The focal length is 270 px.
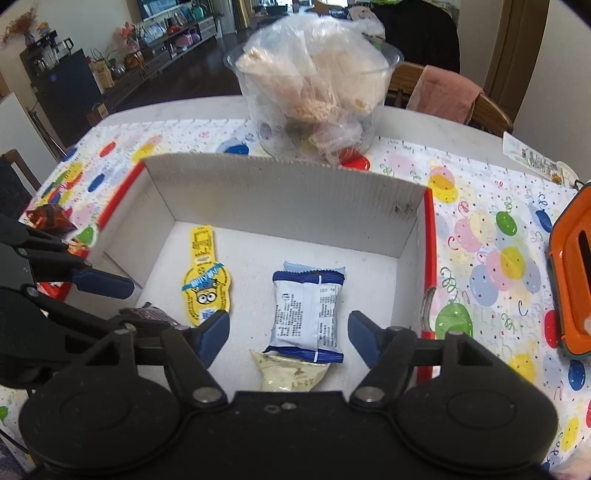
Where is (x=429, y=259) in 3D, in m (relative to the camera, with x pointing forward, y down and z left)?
(0.167, 0.005, -0.092)

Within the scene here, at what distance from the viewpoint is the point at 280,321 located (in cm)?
22.6

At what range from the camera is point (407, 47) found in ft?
3.998

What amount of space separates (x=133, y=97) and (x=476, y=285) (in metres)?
3.197

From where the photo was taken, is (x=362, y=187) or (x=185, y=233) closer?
(x=362, y=187)

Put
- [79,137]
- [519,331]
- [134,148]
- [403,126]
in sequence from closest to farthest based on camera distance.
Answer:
[519,331] < [403,126] < [134,148] < [79,137]

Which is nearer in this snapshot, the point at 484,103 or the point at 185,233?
the point at 185,233

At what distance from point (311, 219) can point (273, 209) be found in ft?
0.131

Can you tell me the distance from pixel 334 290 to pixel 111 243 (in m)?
0.215

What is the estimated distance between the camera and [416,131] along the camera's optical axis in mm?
405

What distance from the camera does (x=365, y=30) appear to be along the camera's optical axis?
28.5cm

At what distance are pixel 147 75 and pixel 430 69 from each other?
2.980 metres

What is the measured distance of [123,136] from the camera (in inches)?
19.29

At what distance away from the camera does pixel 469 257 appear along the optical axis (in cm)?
27.5

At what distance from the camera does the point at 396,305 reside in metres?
0.245

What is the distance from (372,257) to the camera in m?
0.287

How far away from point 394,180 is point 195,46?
4386 mm

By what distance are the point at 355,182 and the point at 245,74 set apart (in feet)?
0.589

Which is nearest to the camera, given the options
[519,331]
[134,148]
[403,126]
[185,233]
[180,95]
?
[519,331]

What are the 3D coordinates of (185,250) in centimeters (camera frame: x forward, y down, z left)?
(31.0, -0.1, 12.4)

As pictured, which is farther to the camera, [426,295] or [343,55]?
[343,55]

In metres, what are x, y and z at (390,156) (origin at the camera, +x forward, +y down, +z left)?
(0.372, -0.141, -0.149)

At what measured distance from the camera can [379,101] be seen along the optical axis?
0.306 metres
